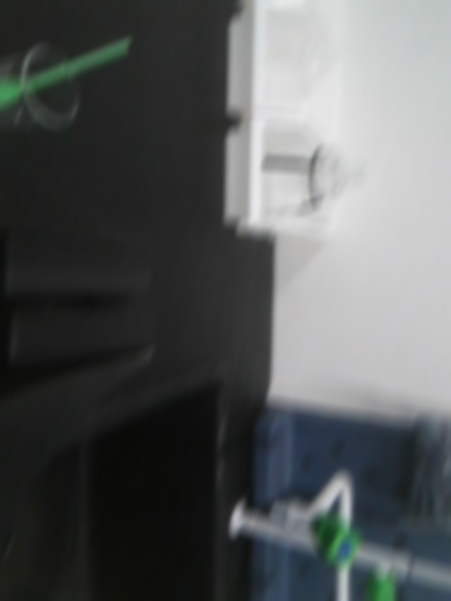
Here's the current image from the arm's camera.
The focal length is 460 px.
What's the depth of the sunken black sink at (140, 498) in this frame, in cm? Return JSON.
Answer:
{"value_cm": 77.6}
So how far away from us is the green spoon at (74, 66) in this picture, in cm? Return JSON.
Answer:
{"value_cm": 34.5}
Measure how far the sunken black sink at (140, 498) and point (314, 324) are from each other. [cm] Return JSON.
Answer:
{"value_cm": 42.3}
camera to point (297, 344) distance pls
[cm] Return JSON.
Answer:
{"value_cm": 87.3}
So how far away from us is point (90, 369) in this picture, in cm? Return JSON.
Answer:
{"value_cm": 8.9}
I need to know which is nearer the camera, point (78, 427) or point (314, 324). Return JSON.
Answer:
{"value": "point (78, 427)"}
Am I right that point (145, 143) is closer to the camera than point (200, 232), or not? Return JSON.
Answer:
{"value": true}
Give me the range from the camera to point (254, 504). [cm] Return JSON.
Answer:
{"value_cm": 80.7}
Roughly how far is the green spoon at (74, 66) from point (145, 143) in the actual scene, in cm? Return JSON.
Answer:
{"value_cm": 17.6}
